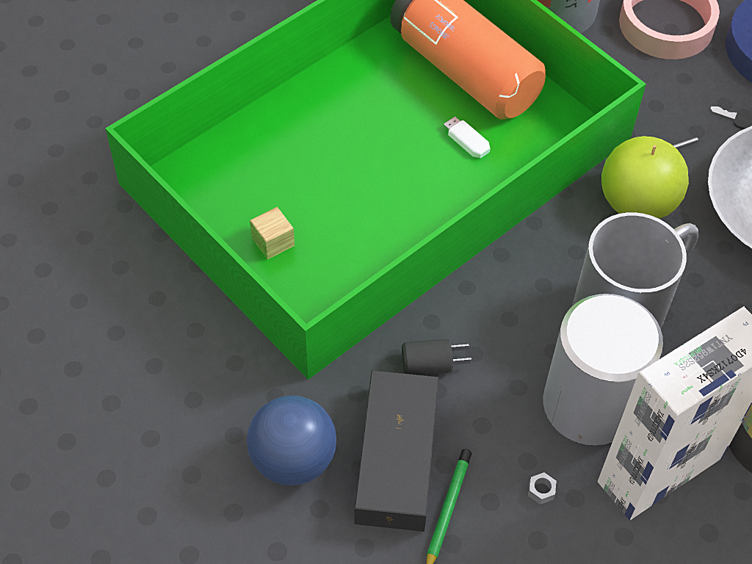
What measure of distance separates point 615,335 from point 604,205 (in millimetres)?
230

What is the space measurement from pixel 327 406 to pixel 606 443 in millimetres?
219

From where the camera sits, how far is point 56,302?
1.071m

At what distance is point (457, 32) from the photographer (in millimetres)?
1162

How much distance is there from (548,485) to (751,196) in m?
0.341

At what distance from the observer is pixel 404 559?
0.954 m

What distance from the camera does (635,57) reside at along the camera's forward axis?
4.048ft

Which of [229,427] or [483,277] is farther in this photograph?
[483,277]

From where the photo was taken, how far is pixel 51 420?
1011mm

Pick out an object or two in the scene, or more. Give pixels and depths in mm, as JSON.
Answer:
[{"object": "can", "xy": [598, 366], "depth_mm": 920}, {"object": "mug", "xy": [637, 261], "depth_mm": 1065}]

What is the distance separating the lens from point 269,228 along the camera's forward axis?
1.080 metres

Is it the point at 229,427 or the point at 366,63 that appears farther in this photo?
the point at 366,63

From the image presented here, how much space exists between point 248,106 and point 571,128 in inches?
11.63

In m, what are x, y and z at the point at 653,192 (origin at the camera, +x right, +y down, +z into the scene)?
(0.231, -0.075, 1.076)

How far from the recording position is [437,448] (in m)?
1.004

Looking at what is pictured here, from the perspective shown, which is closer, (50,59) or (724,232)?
(724,232)

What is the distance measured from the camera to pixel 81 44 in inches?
48.45

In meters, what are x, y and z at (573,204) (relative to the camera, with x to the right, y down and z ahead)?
(0.173, -0.068, 1.136)
